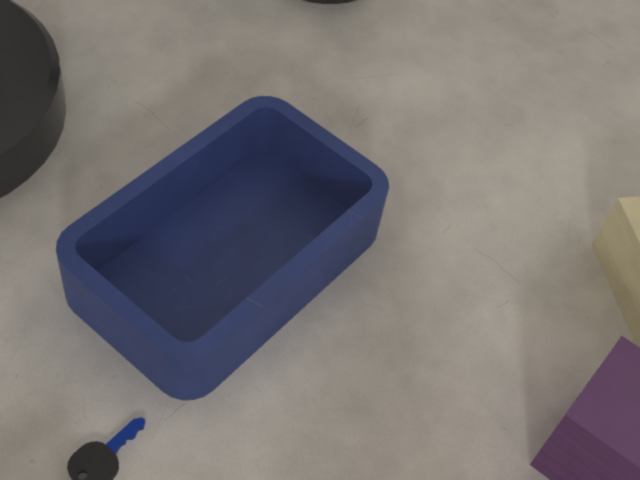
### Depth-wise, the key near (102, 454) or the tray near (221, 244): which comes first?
The key

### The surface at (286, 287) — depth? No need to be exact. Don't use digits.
Fifteen inches

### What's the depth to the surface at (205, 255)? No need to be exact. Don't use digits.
Seventeen inches

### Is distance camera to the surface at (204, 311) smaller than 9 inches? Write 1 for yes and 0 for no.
0

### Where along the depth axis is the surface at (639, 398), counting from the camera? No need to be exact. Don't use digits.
Fourteen inches

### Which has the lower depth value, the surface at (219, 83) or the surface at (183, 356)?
The surface at (183, 356)

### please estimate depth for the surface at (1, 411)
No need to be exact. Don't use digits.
Fifteen inches

